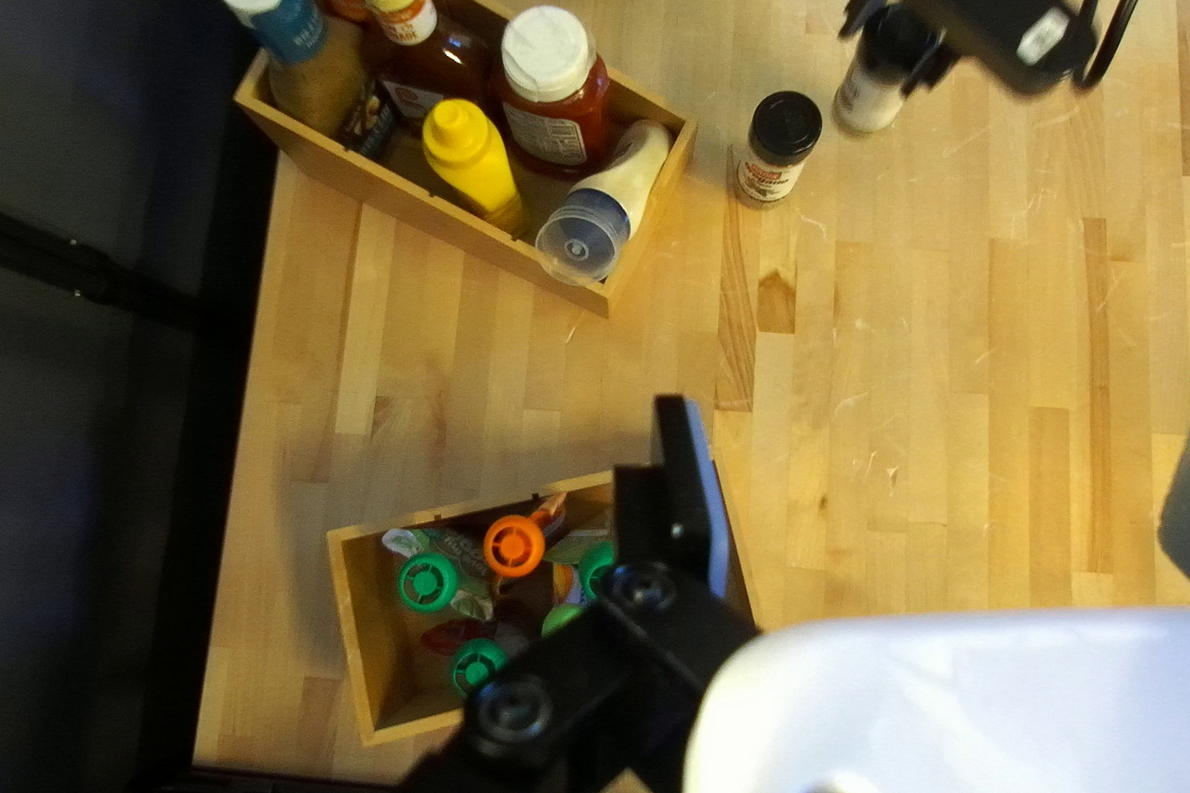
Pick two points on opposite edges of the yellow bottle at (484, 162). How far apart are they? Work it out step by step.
True size: about 3.9 cm
Endpoints: (455, 187), (504, 147)
Size in pixels = sqrt((504 - 455)^2 + (187 - 147)^2) = 63 px
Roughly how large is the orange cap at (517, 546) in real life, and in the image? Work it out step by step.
True size: about 3.3 cm
Endpoints: (483, 546), (545, 546)
Size in pixels = 545 - 483 = 62 px
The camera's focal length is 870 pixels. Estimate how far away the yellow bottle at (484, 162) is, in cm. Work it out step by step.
Depth = focal length * true size / size in pixels = 870 * 3.9 / 63 = 53.9 cm
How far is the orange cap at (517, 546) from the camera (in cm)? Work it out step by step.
Depth = focal length * true size / size in pixels = 870 * 3.3 / 62 = 46.3 cm
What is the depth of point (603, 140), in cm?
61.1
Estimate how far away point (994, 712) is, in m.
0.072
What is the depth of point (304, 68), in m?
0.527
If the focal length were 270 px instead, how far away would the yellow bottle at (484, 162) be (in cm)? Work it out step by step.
Depth = focal length * true size / size in pixels = 270 * 3.9 / 63 = 16.7 cm
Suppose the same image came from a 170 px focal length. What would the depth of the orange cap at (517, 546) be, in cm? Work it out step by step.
Depth = focal length * true size / size in pixels = 170 * 3.3 / 62 = 9.0 cm
